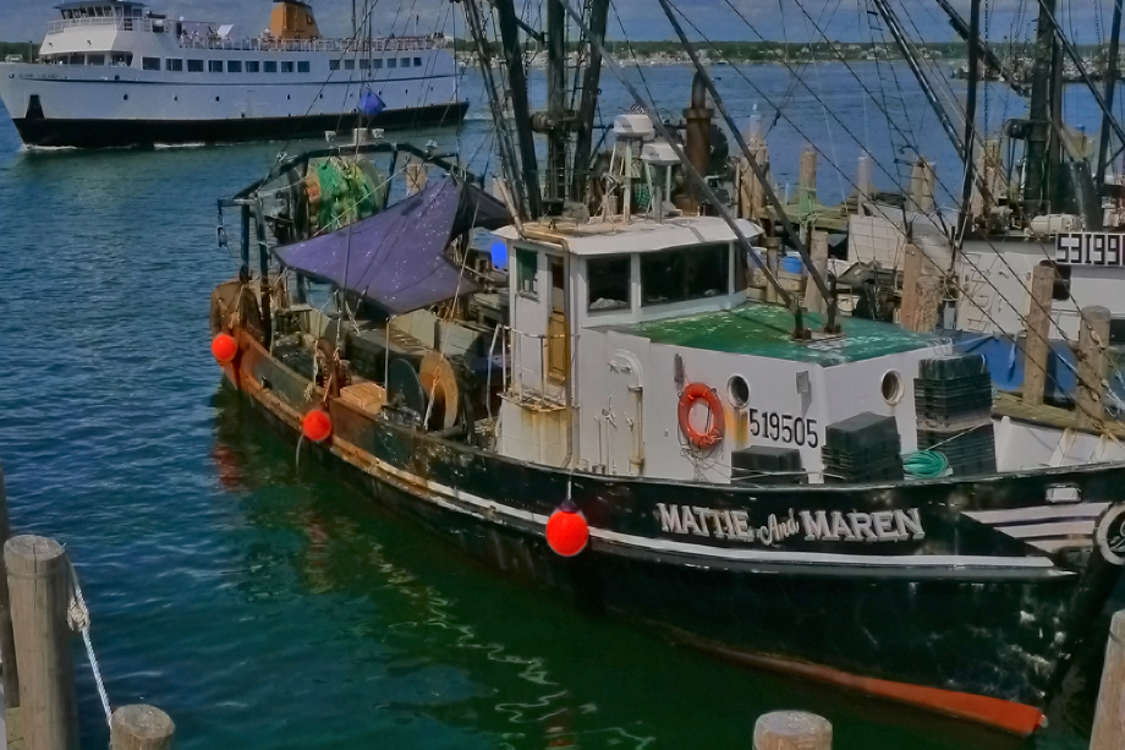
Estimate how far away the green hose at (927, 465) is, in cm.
1077.3
